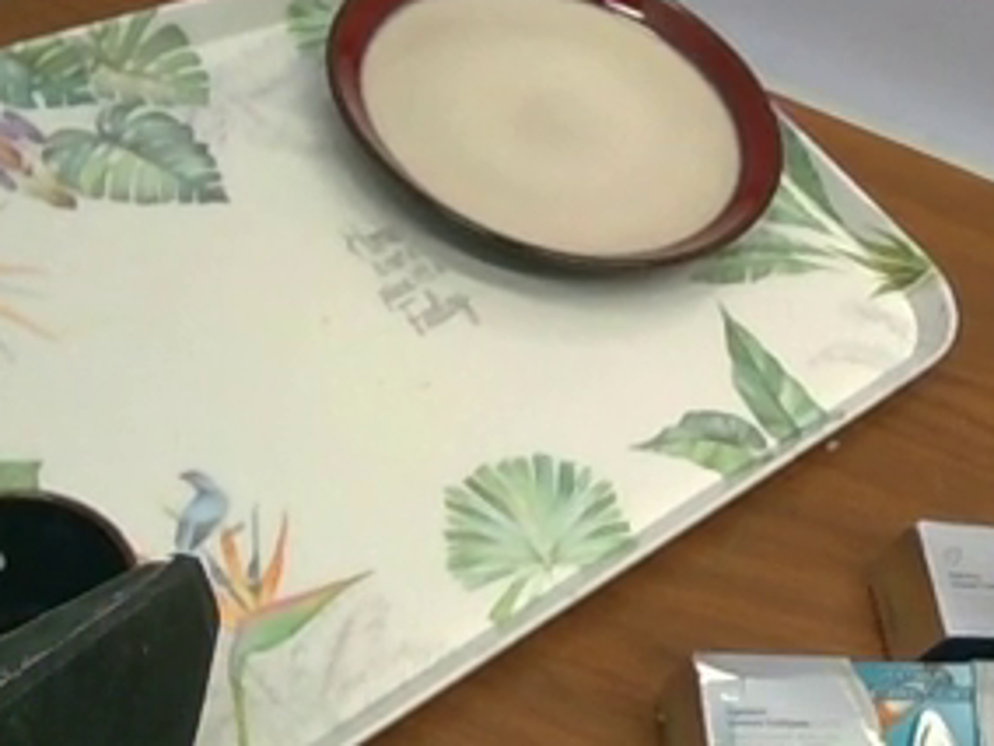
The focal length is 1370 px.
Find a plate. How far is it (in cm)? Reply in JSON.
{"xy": [540, 96], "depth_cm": 60.8}
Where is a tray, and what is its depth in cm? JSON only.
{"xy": [99, 264], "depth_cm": 49.3}
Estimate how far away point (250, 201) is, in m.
0.532
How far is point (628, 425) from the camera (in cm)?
52.5
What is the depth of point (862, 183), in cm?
67.0
